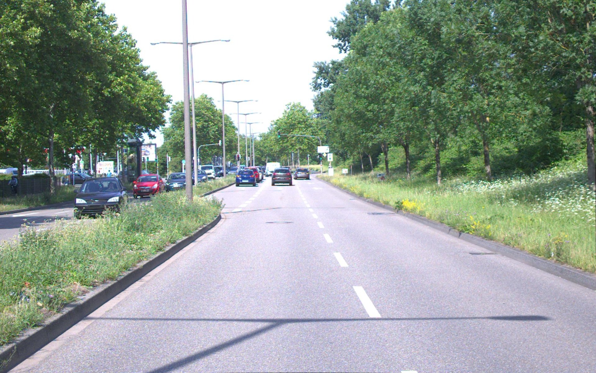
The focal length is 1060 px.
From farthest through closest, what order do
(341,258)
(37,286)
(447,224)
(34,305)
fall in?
(447,224)
(341,258)
(37,286)
(34,305)

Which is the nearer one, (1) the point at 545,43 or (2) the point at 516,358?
(2) the point at 516,358

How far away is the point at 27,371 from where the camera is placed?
8197mm

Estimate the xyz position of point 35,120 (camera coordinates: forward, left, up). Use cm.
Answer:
(6066, 1485, 352)

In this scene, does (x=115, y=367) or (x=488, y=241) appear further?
(x=488, y=241)

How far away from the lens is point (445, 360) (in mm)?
8763

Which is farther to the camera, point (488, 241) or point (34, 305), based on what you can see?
point (488, 241)

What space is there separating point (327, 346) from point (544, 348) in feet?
6.30

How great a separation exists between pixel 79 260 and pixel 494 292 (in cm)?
541

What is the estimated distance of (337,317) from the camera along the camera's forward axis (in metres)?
11.2

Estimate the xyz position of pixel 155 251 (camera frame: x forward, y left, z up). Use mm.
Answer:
(17426, 2311, -1126)

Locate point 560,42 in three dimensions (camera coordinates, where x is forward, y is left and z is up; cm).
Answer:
(2603, -647, 340)

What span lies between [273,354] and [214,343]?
0.90 m

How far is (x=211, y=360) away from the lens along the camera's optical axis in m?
8.68

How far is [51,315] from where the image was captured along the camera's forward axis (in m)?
9.94

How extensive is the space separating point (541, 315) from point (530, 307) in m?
0.70

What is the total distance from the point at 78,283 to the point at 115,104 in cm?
5903

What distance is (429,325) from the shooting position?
10696 mm

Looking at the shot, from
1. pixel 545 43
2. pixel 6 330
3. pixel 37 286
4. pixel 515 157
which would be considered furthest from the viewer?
pixel 515 157

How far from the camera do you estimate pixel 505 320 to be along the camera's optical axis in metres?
11.1

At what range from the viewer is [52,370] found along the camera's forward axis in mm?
8258

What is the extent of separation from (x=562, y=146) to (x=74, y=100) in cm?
3266

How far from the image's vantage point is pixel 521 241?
1985cm
